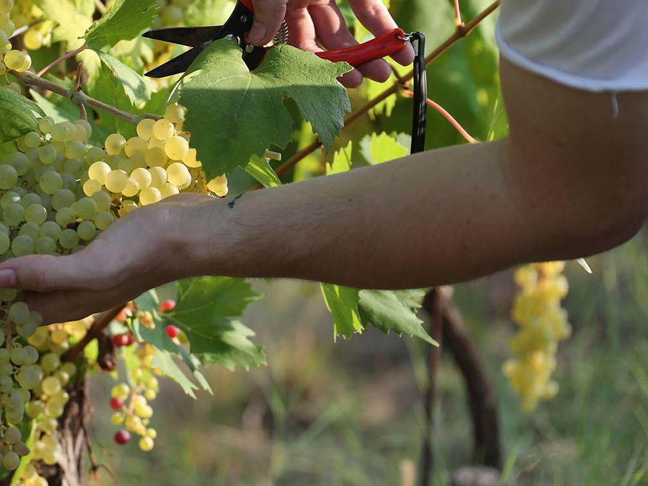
Query: distance from camera to the grape bunch at (x=59, y=221)? Roughly is fine. Write numbers in words.
Result: Ninety-six centimetres
Query: What's the z-distance of point (x=604, y=104) from the camera? Roughly is fine. Write numbers in words.
Result: Eighty-two centimetres
Query: How distant is point (x=157, y=143) from the pruning shears at (x=281, y=36)? Roughly is fine. Write numbers in words.
Result: Twenty-two centimetres
Query: Is the camera more than 100 centimetres away from point (x=629, y=31)?
Result: No
Query: What's the distance from my viewpoint to the pruning shears at (x=281, y=36)? Roughly is fine. Write numbers in words.
Result: One hundred seventeen centimetres
Query: Depth reading at point (x=157, y=143)? Roughly is fine. Write numbers in words.
Result: One hundred centimetres
Query: Less than 200 centimetres from the camera: is that where point (x=528, y=200) is?
Result: Yes
Query: In three-dimensional space, how far apart are point (x=528, y=200) and the grape bunch at (x=59, y=221)? Roughly is fine. Write numbers in words.
Result: Thirty centimetres
